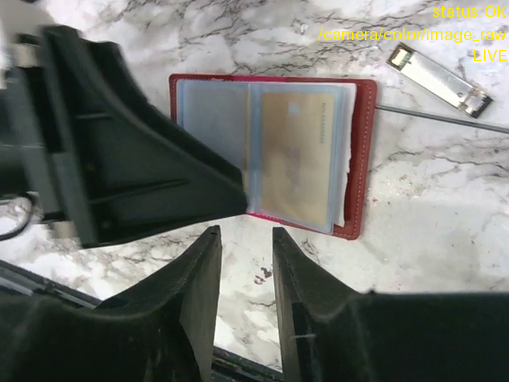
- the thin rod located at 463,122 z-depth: 19.3 cm.
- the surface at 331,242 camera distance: 25.2 cm.
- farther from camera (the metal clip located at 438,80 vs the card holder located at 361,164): The card holder.
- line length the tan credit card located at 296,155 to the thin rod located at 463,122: 9.9 cm.
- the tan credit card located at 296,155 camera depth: 23.3 cm.
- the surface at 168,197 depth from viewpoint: 18.3 cm.
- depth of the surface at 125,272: 37.7 cm.
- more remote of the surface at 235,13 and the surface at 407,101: The surface at 235,13.
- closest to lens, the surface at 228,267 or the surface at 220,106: The surface at 220,106.
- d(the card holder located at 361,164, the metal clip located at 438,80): 6.2 cm.
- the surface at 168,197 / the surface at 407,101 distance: 14.8 cm.
